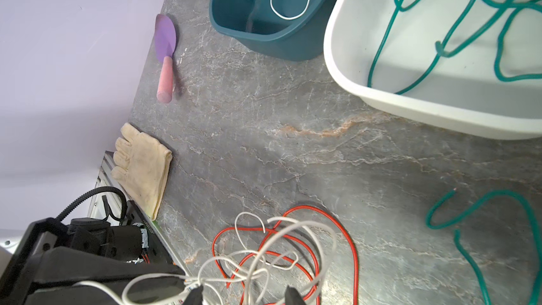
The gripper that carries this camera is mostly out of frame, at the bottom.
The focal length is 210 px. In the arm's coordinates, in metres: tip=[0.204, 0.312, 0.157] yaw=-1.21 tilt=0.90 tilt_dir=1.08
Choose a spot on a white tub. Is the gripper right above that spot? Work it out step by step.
White tub: at (461, 100)
Where the gripper would land: (337, 253)
Gap right in the picture ≈ 0.097 m
Gap up in the picture ≈ 0.114 m
Picture right, in the arm's axes = (cos(yaw), sin(yaw)) = (cos(-1.21), sin(-1.21)) = (0.353, -0.936)
Picture up, in the arm's axes = (-sin(yaw), cos(yaw)) = (0.936, 0.353)
Move = gap right × picture right + gap up × picture up = 0.097 × (0.353, -0.936) + 0.114 × (0.936, 0.353) = (0.141, -0.051) m
New position = tip + move = (0.204, 0.312) + (0.141, -0.051) = (0.345, 0.261) m
Distance to move = √(0.141² + (-0.051)²) = 0.150 m
Lined up (within 0.02 m)? 0.150 ≥ 0.02, so no
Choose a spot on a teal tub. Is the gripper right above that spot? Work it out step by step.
Teal tub: at (242, 16)
Where the gripper would land: (337, 253)
Gap right in the picture ≈ -0.096 m
Gap up in the picture ≈ 0.285 m
Picture right, in the arm's axes = (cos(yaw), sin(yaw)) = (cos(-1.21), sin(-1.21)) = (0.353, -0.936)
Picture up, in the arm's axes = (-sin(yaw), cos(yaw)) = (0.936, 0.353)
Move = gap right × picture right + gap up × picture up = -0.096 × (0.353, -0.936) + 0.285 × (0.936, 0.353) = (0.233, 0.190) m
New position = tip + move = (0.204, 0.312) + (0.233, 0.190) = (0.437, 0.502) m
Distance to move = √(0.233² + 0.190²) = 0.301 m
Lined up (within 0.02 m)? 0.301 ≥ 0.02, so no
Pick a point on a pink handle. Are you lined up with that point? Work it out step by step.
Pink handle: at (166, 80)
Where the gripper would land: (337, 253)
Gap right in the picture ≈ -0.272 m
Gap up in the picture ≈ 0.263 m
Picture right, in the arm's axes = (cos(yaw), sin(yaw)) = (cos(-1.21), sin(-1.21)) = (0.353, -0.936)
Picture up, in the arm's axes = (-sin(yaw), cos(yaw)) = (0.936, 0.353)
Move = gap right × picture right + gap up × picture up = -0.272 × (0.353, -0.936) + 0.263 × (0.936, 0.353) = (0.150, 0.347) m
New position = tip + move = (0.204, 0.312) + (0.150, 0.347) = (0.354, 0.659) m
Distance to move = √(0.150² + 0.347²) = 0.378 m
Lined up (within 0.02 m)? 0.378 ≥ 0.02, so no
